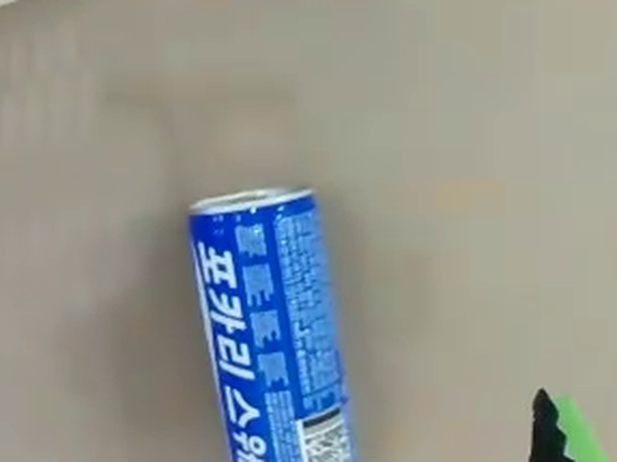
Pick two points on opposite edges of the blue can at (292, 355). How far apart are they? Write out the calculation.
True span ≈ 5.0 cm
Opposite edges: (213, 369), (340, 347)
Span in the image = √((340 − 213)² + (369 − 347)²) = 129 px
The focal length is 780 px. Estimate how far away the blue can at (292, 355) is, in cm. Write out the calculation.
Distance = focal length × true span ÷ span in the image = 780 × 5.0 ÷ 129 = 30.2 cm
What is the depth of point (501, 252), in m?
0.346
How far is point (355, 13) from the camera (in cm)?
32.9
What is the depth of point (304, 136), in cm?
33.2
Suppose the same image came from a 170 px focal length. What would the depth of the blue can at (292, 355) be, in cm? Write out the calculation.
Distance = focal length × true span ÷ span in the image = 170 × 5.0 ÷ 129 = 6.6 cm
